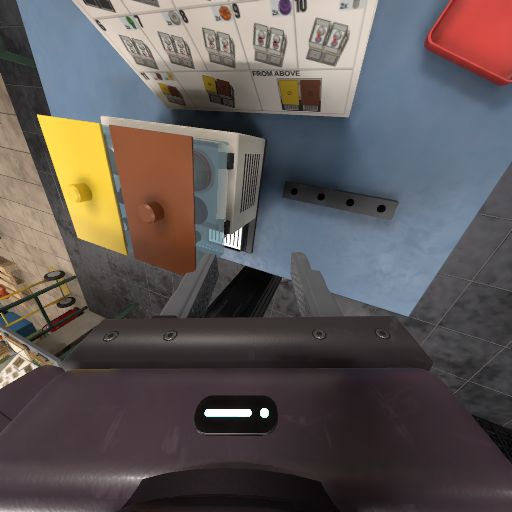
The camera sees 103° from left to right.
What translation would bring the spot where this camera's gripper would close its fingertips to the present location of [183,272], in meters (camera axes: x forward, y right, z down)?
(0.185, -0.123, 0.022)

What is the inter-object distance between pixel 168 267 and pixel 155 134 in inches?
7.98

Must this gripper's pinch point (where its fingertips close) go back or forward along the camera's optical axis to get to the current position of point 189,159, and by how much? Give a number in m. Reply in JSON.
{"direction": "forward", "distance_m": 0.093}

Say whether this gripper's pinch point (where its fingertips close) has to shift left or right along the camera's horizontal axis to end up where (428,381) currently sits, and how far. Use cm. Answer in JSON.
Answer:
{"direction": "right", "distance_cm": 4.6}

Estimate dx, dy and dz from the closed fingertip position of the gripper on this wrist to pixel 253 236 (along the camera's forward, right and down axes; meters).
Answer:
(0.389, -0.005, -0.060)

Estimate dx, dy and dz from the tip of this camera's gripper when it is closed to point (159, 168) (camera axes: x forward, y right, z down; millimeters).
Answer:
(115, -131, -126)

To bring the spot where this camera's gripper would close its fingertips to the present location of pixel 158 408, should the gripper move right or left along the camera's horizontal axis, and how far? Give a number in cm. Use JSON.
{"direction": "left", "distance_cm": 2.2}

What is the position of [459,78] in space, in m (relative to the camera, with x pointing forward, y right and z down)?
(0.316, 0.317, -0.277)

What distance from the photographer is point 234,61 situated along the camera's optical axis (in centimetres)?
32.8

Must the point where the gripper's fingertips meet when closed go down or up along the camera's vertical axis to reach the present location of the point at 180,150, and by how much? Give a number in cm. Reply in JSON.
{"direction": "up", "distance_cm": 14.0}

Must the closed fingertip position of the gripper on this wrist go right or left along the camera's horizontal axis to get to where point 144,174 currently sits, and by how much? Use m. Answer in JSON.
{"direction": "left", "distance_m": 0.159}

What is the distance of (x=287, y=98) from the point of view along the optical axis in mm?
374

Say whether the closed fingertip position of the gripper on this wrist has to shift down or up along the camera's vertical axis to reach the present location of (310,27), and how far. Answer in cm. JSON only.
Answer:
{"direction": "up", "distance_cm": 29.5}

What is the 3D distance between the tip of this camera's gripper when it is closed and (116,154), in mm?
286

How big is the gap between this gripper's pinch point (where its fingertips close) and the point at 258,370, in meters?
0.11

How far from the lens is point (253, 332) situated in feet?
0.23

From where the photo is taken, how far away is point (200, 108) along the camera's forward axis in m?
0.47

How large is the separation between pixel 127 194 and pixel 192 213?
0.399 ft

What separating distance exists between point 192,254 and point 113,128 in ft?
0.66

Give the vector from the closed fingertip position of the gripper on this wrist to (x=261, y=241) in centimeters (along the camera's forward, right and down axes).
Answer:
(39.9, 1.7, -4.7)
